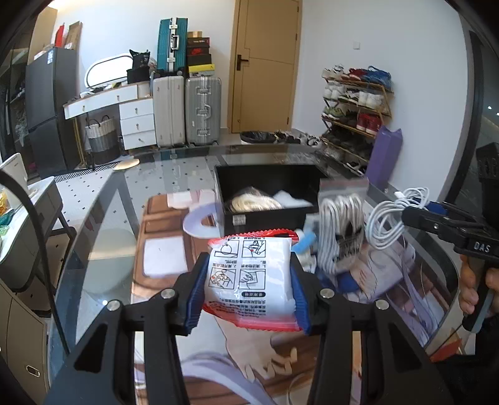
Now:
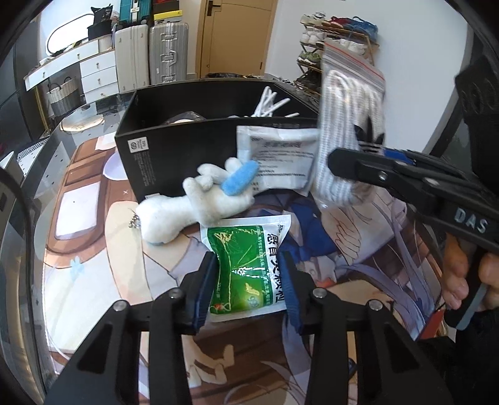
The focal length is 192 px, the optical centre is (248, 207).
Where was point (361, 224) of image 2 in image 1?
[377, 270]
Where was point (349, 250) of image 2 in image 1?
[368, 288]
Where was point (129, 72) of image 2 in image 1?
[166, 122]
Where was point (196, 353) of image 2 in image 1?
[273, 354]
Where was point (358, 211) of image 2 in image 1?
[375, 262]
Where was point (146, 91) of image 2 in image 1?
[223, 169]
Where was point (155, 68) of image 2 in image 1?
[190, 121]
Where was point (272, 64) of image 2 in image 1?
[298, 118]
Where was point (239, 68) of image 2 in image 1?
[268, 123]
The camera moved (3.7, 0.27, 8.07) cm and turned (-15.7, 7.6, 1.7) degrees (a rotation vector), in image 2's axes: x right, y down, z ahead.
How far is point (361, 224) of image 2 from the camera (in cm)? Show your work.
Same point in image 1: (377, 270)
Lens distortion: too large to triangulate
Depth by eye ~ 17.6 cm
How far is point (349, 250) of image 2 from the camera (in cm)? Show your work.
Same point in image 1: (368, 288)
Lens distortion: too large to triangulate
Depth by eye ~ 15.3 cm
